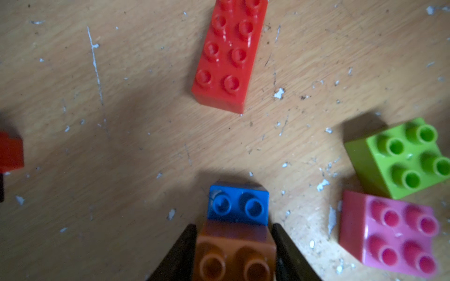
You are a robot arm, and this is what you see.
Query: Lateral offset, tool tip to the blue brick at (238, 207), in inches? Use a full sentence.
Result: Lining my fingers up with the blue brick at (238, 207) takes a sideways move of 0.2 inches right.
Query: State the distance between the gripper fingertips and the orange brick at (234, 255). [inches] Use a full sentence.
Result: Right now, the orange brick at (234, 255) is 1.1 inches from the gripper tips.
